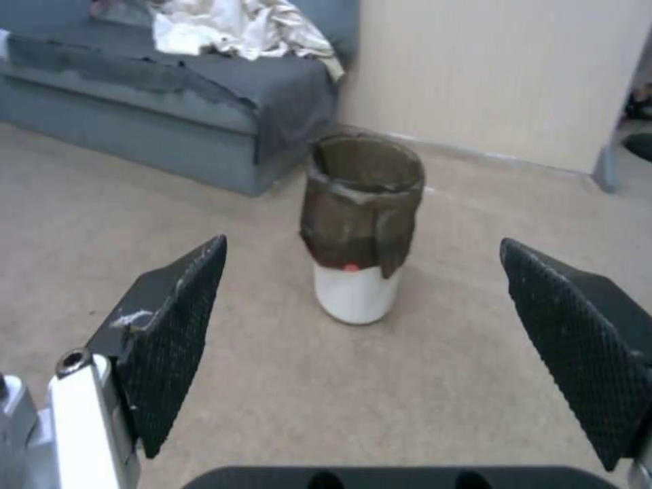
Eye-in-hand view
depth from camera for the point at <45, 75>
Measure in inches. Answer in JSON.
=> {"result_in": 47.1}
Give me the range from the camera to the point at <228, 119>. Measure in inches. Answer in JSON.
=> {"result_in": 38.9}
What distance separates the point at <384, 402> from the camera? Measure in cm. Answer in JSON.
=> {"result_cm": 58.2}
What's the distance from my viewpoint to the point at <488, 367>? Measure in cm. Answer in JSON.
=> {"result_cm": 65.6}
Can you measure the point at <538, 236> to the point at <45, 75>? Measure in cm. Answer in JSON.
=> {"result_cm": 175.1}
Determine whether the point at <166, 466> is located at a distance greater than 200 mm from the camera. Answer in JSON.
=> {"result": true}
